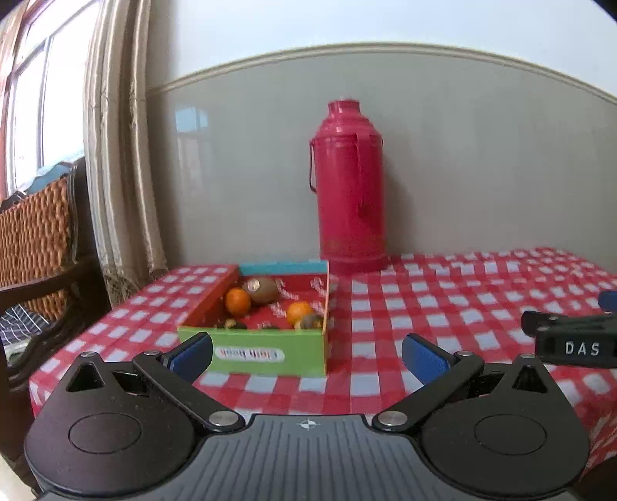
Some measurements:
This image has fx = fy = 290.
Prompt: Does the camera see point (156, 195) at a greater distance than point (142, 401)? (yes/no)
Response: Yes.

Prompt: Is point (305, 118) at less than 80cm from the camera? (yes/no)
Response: Yes.

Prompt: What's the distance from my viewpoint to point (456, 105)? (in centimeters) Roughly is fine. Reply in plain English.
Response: Estimated at 58cm.

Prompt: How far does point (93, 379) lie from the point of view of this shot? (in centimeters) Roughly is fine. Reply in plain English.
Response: It's roughly 7cm from the lens.

